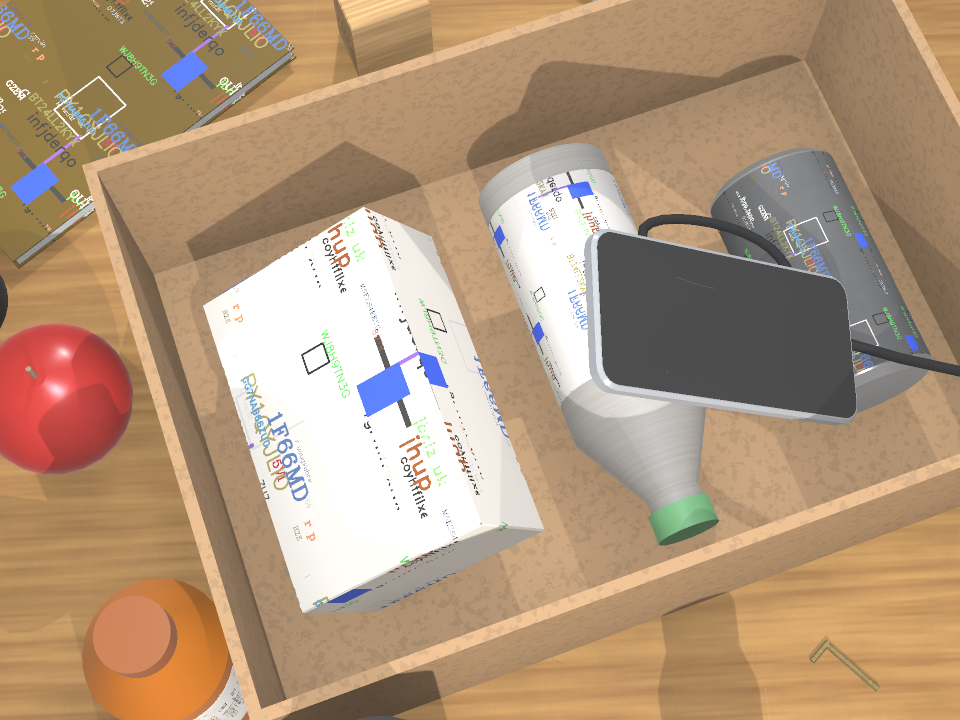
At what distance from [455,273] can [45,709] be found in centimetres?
29.3

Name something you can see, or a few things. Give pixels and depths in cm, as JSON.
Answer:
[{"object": "block", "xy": [384, 31], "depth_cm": 77.7}, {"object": "phone", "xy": [717, 330], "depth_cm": 63.0}]

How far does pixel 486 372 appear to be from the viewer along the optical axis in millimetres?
748

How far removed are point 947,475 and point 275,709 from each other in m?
0.29

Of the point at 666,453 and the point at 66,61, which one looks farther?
the point at 66,61

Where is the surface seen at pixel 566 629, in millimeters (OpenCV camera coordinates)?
(37, 116, 635)

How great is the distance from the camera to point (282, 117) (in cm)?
67.1

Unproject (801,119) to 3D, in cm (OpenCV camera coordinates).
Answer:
(17.3, -12.9, 79.5)

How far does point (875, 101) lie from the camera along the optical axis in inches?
29.04

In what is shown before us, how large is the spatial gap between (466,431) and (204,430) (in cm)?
16.0

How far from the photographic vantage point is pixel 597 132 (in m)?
0.79

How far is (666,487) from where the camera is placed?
67.9 centimetres

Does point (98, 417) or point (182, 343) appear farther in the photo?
point (182, 343)

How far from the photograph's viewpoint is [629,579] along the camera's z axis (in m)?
0.59

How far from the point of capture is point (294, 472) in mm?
665

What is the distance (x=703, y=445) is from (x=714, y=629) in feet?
0.30

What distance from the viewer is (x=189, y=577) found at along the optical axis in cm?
71.7

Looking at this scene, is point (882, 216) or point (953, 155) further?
point (882, 216)
